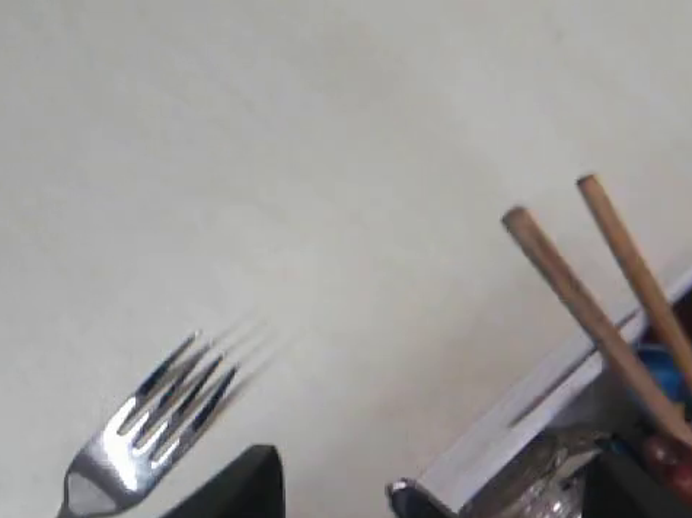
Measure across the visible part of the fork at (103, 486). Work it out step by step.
Physical size ≈ 2.3 cm
Edges: (74, 459), (127, 508)
Size in the image = √((127 - 74)² + (508 - 459)²) = 72 px
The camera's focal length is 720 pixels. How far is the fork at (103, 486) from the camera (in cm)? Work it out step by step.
Distance from the camera = focal length · physical size / size in the image = 720 · 2.3 / 72 = 23.0 cm
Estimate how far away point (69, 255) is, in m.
0.239
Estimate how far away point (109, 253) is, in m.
0.242
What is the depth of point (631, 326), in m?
0.181
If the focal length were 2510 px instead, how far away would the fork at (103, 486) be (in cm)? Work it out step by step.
Distance from the camera = focal length · physical size / size in the image = 2510 · 2.3 / 72 = 80.2 cm
